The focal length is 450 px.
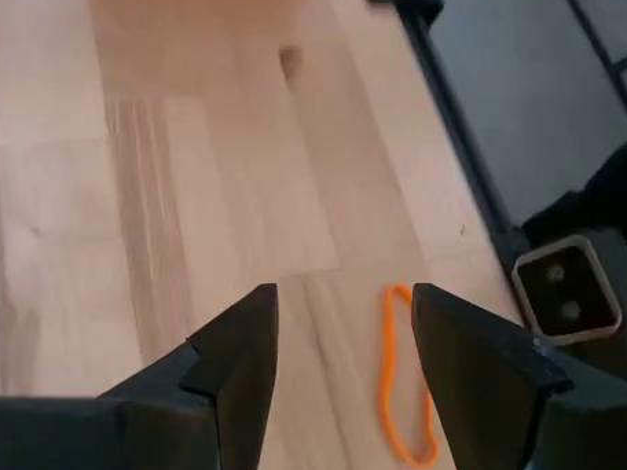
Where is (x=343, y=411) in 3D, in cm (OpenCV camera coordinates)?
(1.2, 7.4, 18.7)

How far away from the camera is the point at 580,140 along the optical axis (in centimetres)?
161.4

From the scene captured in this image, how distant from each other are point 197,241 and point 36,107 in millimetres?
95

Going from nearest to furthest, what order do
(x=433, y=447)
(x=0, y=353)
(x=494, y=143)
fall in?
(x=0, y=353)
(x=433, y=447)
(x=494, y=143)

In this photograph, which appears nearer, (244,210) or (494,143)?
(244,210)

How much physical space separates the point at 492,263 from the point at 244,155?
0.469ft

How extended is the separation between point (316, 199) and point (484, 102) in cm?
149.9

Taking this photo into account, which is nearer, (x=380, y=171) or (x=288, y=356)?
(x=288, y=356)

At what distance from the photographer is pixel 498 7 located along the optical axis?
1.78 metres

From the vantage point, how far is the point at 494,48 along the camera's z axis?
5.476 feet

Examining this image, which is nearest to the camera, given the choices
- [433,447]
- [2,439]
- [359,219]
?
[2,439]

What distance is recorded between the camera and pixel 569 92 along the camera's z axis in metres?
1.71

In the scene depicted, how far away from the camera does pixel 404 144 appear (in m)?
0.25

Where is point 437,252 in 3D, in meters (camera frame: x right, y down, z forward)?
(0.064, 0.009, 0.233)

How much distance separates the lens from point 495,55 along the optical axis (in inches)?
65.23

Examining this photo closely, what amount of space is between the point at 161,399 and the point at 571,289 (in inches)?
7.91

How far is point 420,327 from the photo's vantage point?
10.2cm

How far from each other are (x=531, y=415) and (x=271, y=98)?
20.9 centimetres

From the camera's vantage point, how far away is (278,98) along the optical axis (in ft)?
0.79

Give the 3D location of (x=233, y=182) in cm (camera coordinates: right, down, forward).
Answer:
(-3.9, -2.5, 21.3)

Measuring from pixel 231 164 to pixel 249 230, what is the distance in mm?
35

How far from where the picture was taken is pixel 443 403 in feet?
0.29

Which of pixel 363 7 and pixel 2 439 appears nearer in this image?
pixel 2 439
